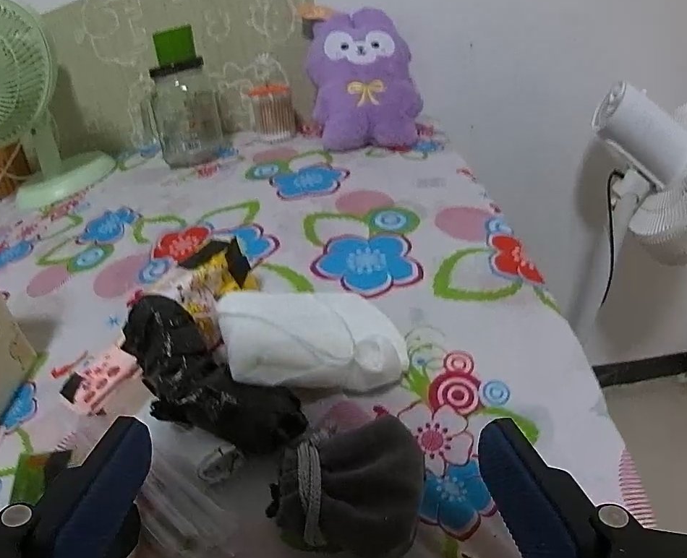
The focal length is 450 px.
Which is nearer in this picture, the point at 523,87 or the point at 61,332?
the point at 61,332

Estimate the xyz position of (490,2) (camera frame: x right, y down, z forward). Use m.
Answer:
(0.227, -0.416, 0.551)

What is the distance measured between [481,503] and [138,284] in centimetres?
28.7

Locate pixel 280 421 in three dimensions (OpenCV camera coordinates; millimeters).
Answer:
(-27, 62, 187)

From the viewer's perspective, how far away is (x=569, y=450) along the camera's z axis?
0.18 meters

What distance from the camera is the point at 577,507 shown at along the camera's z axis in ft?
0.23

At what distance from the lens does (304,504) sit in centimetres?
14.0

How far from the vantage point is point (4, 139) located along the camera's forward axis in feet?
1.45

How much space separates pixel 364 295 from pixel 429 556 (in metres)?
0.17

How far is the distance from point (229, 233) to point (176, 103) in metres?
0.24

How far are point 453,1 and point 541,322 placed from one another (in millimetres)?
528

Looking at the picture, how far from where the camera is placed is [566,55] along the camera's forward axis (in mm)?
589

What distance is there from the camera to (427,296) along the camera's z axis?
289mm

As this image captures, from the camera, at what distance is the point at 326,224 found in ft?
1.24

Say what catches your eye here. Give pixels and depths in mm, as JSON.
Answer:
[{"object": "grey pouch", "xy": [353, 491], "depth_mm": 145}]

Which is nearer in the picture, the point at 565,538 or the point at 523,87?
the point at 565,538

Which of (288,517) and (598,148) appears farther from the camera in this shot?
(598,148)

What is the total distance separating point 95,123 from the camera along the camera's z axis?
63.5cm
